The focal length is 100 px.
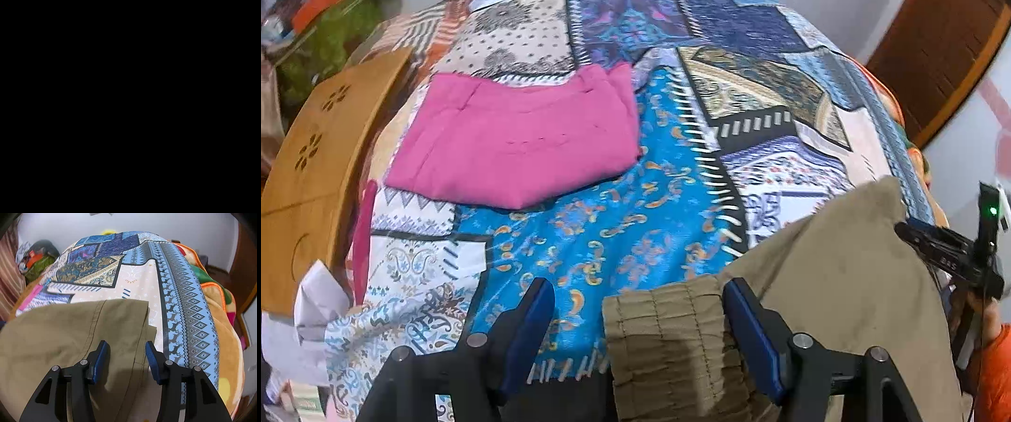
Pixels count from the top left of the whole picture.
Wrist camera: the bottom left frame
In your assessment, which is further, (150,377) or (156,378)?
(150,377)

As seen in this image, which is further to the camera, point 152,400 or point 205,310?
point 205,310

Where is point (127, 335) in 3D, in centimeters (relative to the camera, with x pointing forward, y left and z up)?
(11.5, -0.2, -1.9)

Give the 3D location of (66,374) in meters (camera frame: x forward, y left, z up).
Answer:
(0.060, 0.047, -0.044)

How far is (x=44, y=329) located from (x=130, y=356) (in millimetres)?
131

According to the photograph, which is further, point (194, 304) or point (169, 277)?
point (169, 277)

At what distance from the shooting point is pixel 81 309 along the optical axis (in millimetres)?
127

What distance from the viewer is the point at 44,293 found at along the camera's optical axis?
0.166 m

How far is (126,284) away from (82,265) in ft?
0.455

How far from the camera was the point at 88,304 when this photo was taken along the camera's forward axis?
0.424ft

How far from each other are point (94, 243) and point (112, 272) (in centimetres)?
40.0

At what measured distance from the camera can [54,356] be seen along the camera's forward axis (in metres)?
0.097

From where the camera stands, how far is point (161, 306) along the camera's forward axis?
14.8cm

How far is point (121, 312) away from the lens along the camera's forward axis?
0.126m

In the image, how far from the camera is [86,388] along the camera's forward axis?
0.168 ft

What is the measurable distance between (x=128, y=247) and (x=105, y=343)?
0.351 m

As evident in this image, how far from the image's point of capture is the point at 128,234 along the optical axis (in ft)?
1.199
